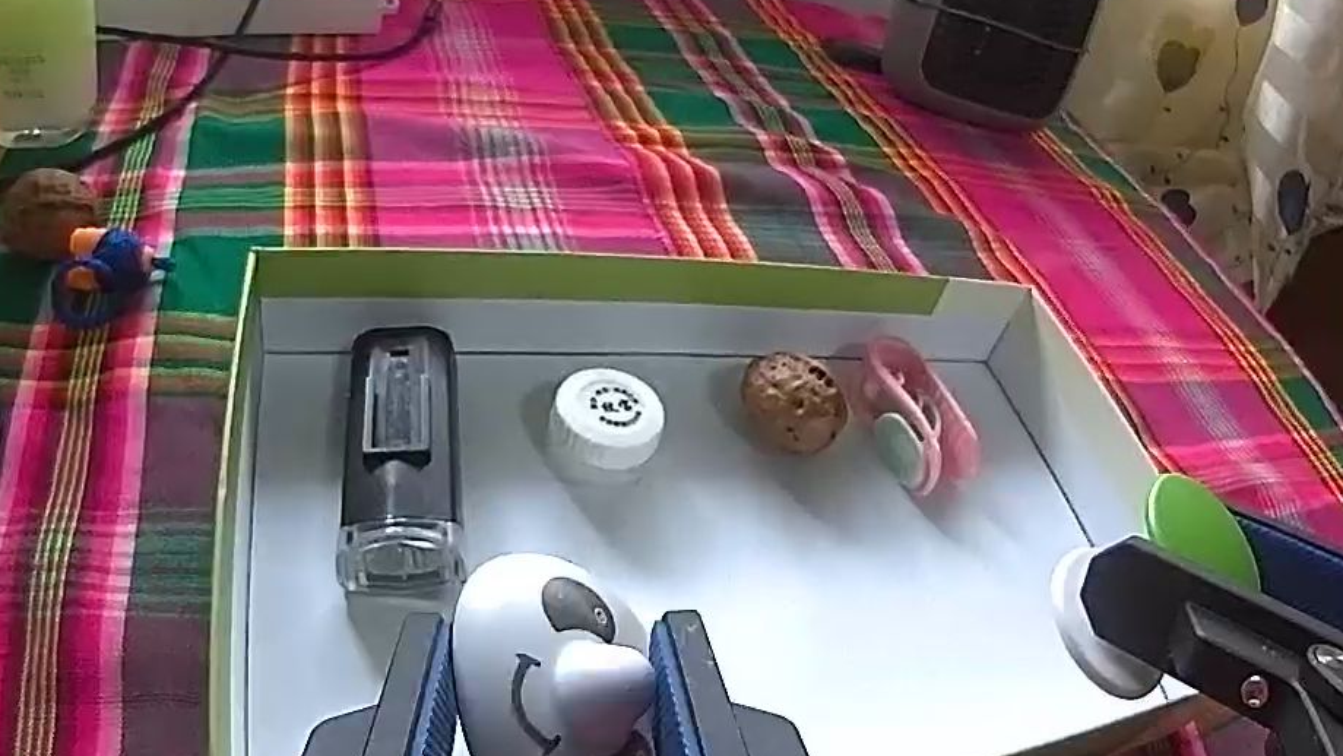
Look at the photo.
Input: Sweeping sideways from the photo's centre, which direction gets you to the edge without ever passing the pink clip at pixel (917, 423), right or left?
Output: left
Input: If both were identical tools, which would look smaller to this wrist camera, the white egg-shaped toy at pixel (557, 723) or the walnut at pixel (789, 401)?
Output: the walnut
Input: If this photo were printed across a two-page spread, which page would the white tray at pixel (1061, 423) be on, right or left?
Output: right
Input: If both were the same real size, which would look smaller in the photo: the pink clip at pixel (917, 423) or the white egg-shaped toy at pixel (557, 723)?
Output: the pink clip
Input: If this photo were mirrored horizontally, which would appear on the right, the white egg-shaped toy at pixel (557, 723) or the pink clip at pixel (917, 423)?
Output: the white egg-shaped toy
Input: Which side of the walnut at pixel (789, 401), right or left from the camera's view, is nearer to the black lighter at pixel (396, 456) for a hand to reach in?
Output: left
